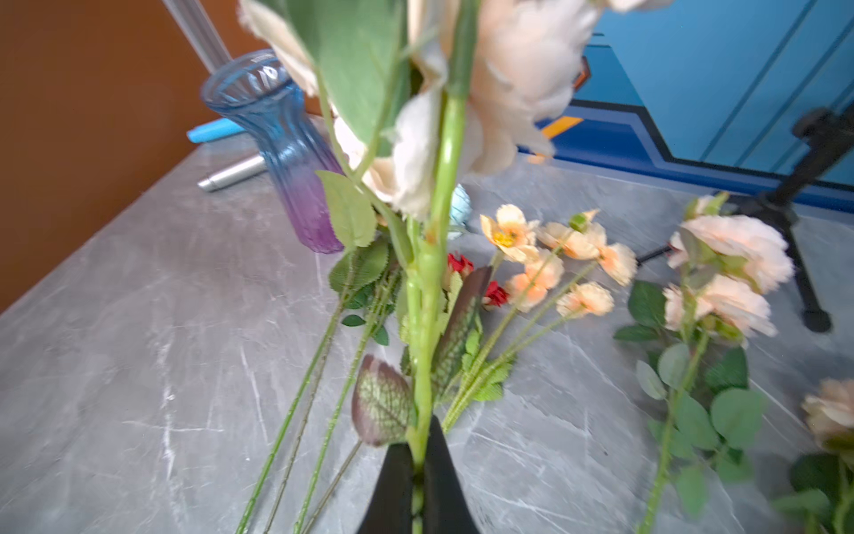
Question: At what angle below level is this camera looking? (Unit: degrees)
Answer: 56

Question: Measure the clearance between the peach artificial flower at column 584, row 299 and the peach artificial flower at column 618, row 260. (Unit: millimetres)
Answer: 35

